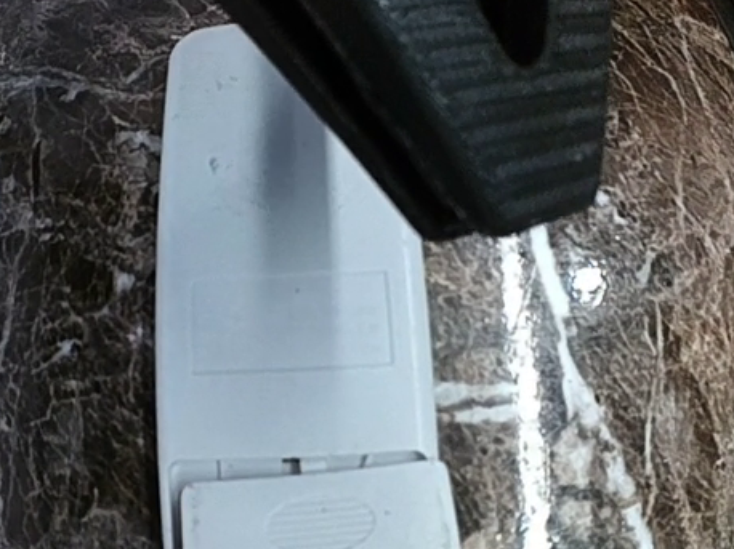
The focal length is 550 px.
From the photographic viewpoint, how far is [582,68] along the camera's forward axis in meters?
0.048

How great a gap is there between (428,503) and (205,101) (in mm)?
94

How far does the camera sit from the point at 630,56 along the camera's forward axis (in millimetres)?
153

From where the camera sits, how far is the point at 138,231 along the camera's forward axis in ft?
0.404

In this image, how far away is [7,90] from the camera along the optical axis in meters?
0.133

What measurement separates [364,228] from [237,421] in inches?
1.74

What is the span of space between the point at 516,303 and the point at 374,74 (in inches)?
3.61

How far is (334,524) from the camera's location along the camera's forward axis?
88mm

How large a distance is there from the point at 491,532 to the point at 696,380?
6.7cm

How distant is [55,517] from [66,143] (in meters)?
0.095

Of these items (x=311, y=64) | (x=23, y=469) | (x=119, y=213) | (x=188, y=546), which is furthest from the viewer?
(x=119, y=213)

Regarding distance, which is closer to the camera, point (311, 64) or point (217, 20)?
point (311, 64)

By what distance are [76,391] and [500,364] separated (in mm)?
97

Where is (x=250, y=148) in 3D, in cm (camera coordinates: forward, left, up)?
(11.0, 2.4, 2.6)

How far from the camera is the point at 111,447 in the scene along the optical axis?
0.355ft

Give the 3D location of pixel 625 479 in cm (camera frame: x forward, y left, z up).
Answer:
(11.5, -6.3, -4.8)

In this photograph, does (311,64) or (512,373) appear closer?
(311,64)

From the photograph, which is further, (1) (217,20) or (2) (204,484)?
(1) (217,20)

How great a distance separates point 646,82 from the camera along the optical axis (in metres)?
0.150

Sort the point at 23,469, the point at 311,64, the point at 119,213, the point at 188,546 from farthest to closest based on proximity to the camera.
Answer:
1. the point at 119,213
2. the point at 23,469
3. the point at 188,546
4. the point at 311,64

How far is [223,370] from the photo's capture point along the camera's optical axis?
0.099 meters

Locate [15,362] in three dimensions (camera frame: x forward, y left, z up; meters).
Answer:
(0.111, 0.083, -0.020)

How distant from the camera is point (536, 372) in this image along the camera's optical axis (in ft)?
0.398
